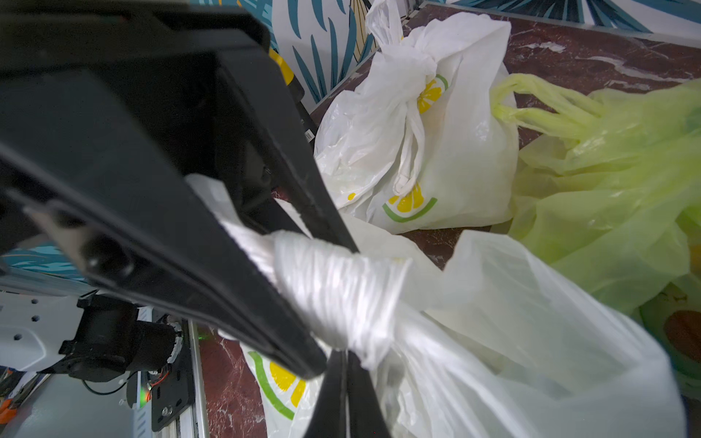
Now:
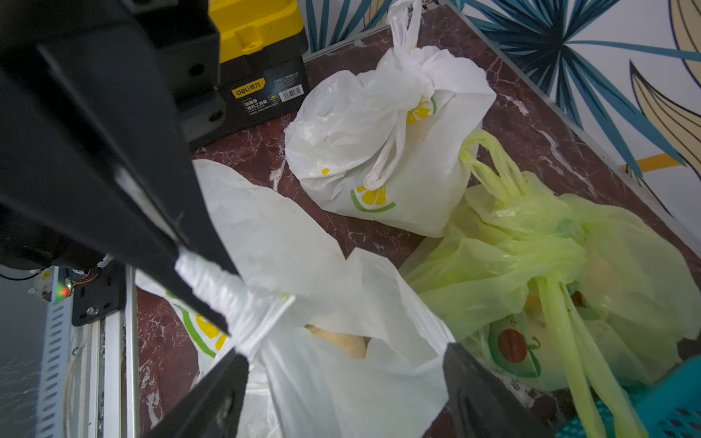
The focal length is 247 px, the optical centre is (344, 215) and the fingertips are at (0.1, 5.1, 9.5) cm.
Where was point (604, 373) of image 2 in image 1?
out of view
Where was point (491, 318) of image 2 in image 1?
[637, 299]
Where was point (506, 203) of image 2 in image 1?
[583, 136]
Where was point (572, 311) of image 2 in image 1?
out of view
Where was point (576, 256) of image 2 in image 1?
out of view
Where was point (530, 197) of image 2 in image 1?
[616, 111]
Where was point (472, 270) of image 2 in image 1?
[571, 237]
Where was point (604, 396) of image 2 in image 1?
out of view
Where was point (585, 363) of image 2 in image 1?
out of view
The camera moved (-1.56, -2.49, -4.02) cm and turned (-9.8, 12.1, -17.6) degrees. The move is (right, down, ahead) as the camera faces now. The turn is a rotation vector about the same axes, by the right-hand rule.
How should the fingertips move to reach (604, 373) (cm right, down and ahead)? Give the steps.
Same point in image 1: out of view, so can't triangulate
Depth ≈ 17.1 cm
Right of the camera ≈ 18.0 cm
Down from the camera ≈ 10.2 cm
Offset = (right, down, depth) - fingertips = (18.0, 10.2, 17.1) - (0.1, 5.1, 9.5) = (17.9, 5.1, 7.6) cm
If I closed now, would that point be between the fingertips? no
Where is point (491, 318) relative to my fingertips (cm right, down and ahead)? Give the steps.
Same point in image 1: (637, 299)
Lens distortion: small, but non-square pixels can throw off triangulation
Depth ≈ 21.2 cm
Right of the camera ≈ 12.7 cm
Down from the camera ≈ 8.3 cm
Offset = (right, down, depth) - fingertips = (12.7, 8.3, 21.2) - (0.1, 5.1, 9.5) = (12.6, 3.2, 11.7) cm
If I closed now, would that point be between the fingertips? no
